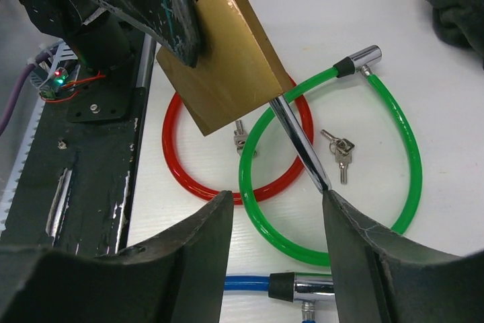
Q: What is the remaining forward travel for the fingers to reach the small key at column 341, row 147? Answer in cm. A rough figure will do. Number only.
A: 13
Q: Quick one: lateral offset from the jaws to the small key at column 341, row 147? Answer in cm. A rough figure will do. Number only. Count left as positive.
A: -7
